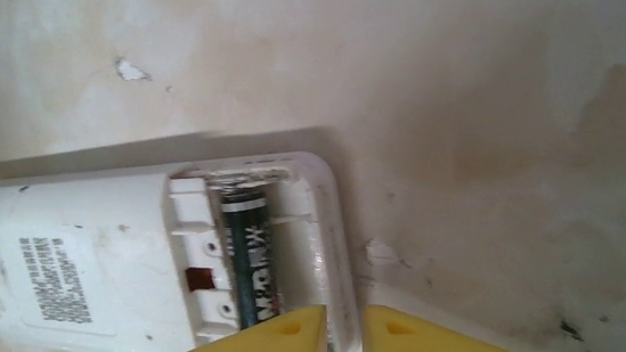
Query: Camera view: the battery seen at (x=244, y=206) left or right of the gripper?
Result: Left.
